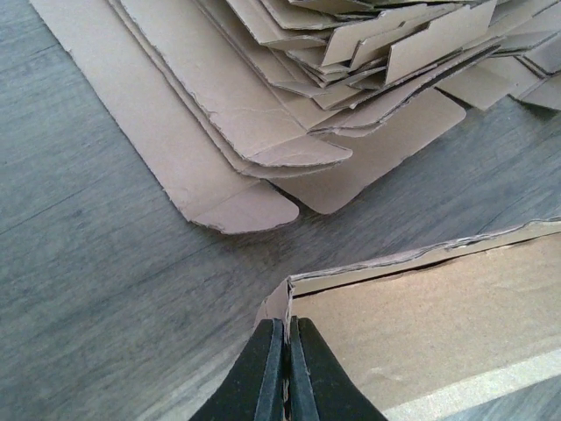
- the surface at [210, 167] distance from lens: 24.1 centimeters
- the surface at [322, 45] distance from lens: 23.8 centimeters
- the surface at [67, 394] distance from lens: 17.9 centimeters
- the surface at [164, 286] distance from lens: 20.8 centimeters
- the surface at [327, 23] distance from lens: 25.7 centimeters
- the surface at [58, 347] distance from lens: 18.8 centimeters
